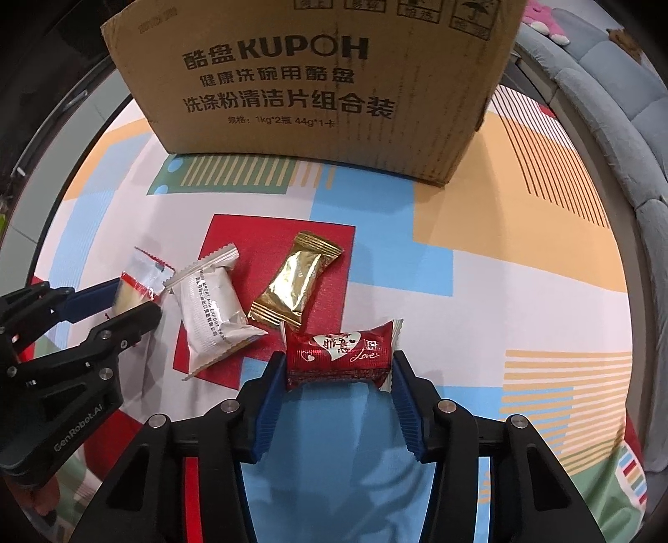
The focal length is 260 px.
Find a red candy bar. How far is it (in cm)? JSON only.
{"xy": [346, 355], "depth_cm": 10.5}
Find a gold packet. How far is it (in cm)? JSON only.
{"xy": [284, 300], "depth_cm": 12.7}
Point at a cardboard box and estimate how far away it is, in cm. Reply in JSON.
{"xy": [390, 85], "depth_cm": 9.3}
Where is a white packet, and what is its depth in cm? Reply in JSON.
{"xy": [216, 325], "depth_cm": 10.6}
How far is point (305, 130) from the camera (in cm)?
13.5
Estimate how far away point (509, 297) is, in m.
0.14
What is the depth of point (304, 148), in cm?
15.1
